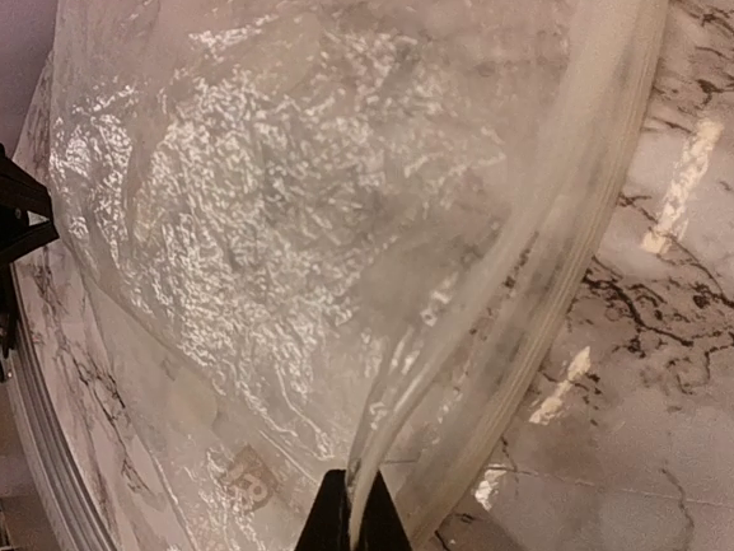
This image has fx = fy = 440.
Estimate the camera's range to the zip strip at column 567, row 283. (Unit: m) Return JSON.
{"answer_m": 0.086}
